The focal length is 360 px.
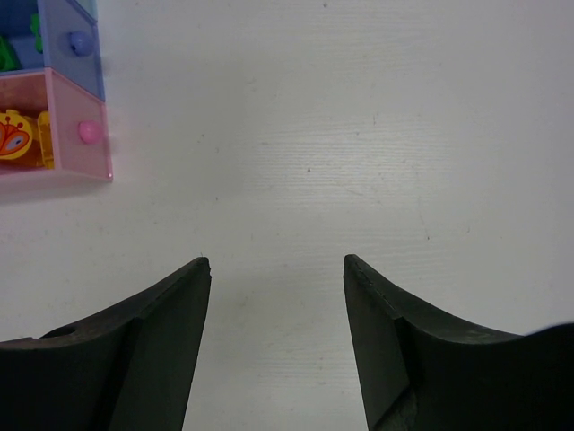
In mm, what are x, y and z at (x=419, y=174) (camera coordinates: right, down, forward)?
(119, -40, 323)

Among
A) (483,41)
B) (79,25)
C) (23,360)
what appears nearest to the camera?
(23,360)

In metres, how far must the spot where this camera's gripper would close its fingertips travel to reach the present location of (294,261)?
0.175

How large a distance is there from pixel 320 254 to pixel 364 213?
5.5cm

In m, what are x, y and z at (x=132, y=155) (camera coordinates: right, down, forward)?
(-0.144, -0.057, 0.325)

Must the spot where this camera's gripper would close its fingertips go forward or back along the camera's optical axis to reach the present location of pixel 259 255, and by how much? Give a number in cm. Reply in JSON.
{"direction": "forward", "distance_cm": 17.4}

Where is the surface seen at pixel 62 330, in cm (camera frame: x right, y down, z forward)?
(-5.0, 2.5, 7.7)

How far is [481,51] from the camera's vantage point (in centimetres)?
32.5

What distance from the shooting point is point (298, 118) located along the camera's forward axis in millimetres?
325

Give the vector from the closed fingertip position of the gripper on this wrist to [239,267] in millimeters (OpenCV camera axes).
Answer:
(-40, 25, 174)

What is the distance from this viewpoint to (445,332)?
2.75 inches

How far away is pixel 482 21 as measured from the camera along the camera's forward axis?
325mm

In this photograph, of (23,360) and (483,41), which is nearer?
(23,360)

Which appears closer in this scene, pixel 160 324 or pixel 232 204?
pixel 160 324

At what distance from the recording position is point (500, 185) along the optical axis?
323 millimetres

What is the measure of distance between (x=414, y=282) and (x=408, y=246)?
0.109 ft

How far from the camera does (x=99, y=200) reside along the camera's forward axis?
32.4cm

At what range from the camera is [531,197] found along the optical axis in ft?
1.058

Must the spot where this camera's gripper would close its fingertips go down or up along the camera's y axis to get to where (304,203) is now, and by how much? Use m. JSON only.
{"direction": "up", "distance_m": 0.033}

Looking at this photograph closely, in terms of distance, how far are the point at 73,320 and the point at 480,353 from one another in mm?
365

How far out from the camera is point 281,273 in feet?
1.059

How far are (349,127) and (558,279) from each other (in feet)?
0.778

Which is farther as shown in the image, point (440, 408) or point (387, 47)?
point (387, 47)

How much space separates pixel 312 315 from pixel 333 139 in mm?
161

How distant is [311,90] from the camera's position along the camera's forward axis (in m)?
0.325

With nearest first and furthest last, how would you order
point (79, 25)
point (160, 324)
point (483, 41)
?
point (160, 324) → point (79, 25) → point (483, 41)

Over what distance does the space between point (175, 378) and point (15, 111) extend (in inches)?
12.11
